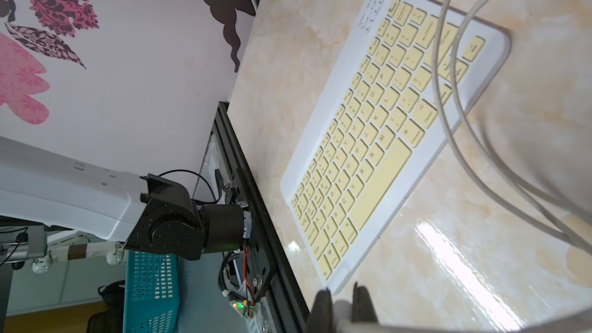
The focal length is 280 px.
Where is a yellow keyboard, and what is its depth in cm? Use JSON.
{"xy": [372, 139], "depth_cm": 24.3}
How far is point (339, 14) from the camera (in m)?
0.307
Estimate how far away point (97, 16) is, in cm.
46.2
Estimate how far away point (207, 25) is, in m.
0.548
